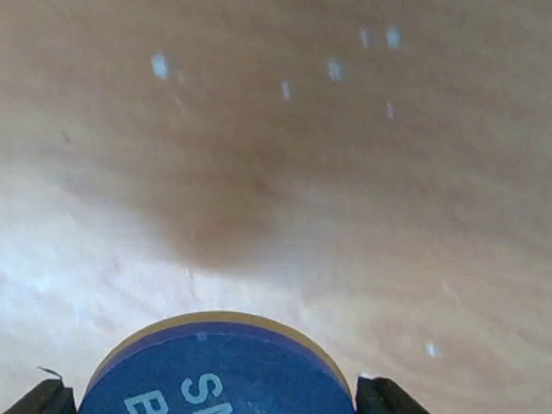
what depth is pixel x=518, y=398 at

0.172 m

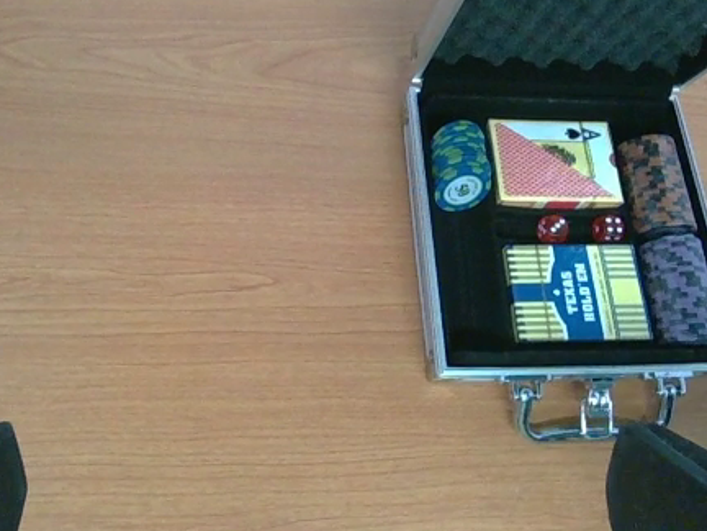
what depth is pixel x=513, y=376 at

0.401 m

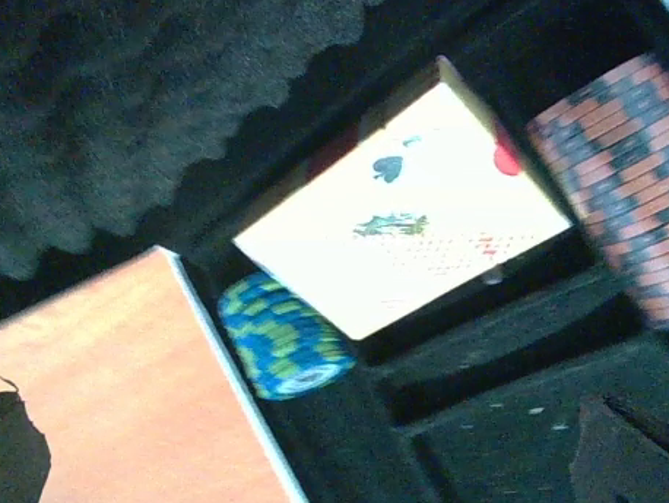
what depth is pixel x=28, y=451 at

0.091 m

